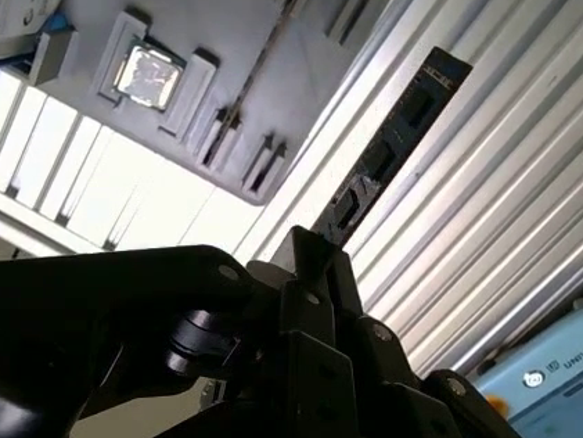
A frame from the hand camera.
- Width of the square processor please.
- About 0.034 meters.
- Find the depth of the square processor.
- Looks like 0.342 meters.
